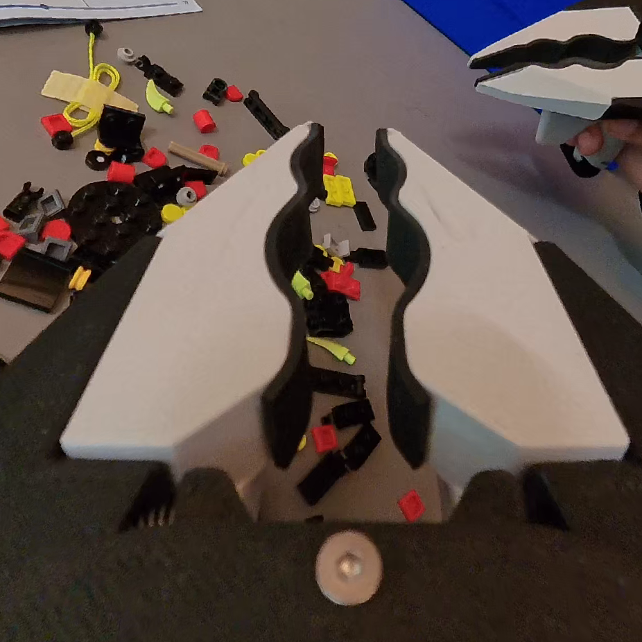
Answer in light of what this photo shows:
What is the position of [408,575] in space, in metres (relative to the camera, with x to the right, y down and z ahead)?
(0.008, 0.021, 0.056)

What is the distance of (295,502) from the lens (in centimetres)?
19.8

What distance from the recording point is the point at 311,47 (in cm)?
31.5

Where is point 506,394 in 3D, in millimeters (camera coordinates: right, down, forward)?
(24, 8, 73)

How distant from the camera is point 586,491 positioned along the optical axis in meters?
0.07

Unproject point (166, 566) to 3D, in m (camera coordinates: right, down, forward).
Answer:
(-0.013, 0.020, 0.058)

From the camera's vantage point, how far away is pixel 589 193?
43.4cm

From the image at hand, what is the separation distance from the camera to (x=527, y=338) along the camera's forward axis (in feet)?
0.26

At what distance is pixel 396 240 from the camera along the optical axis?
10.6 centimetres

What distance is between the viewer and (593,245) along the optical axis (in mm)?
393

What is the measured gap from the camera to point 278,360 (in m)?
0.08

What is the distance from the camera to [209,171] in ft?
0.73
